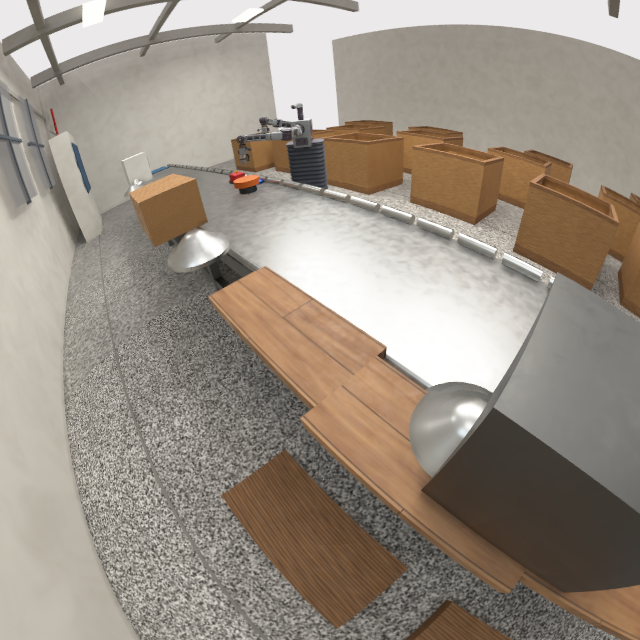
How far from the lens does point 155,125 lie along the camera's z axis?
635.2 centimetres

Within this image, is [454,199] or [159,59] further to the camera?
[159,59]

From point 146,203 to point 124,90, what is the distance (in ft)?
27.080

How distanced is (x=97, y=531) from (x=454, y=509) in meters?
2.023

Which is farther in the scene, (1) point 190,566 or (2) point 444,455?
(1) point 190,566

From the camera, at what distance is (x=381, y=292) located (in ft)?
3.775

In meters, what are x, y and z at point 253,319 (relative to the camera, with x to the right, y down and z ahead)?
(-0.241, -0.002, 1.021)

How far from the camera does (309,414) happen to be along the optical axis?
2.387ft

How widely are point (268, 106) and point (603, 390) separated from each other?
1160.8cm

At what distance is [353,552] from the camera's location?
3.302 ft

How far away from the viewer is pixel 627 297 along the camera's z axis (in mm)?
1940

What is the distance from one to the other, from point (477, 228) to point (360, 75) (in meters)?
10.446

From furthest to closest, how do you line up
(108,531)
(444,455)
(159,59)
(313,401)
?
1. (159,59)
2. (108,531)
3. (313,401)
4. (444,455)

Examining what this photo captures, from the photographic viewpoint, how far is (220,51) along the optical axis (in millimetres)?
6049

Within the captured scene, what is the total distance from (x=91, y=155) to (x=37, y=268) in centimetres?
609.5

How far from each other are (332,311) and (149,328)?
219.8cm

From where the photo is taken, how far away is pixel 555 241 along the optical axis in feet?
7.797

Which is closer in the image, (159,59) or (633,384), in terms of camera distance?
(633,384)

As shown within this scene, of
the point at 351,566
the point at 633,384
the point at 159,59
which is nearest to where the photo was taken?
the point at 633,384

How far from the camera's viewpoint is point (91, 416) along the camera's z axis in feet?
5.596

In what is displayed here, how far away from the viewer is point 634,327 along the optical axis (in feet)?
1.025

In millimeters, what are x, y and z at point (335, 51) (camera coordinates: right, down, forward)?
(681, -11799, 8646)

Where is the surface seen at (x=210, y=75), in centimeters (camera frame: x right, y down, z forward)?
(-356.5, -795.9, 642.9)
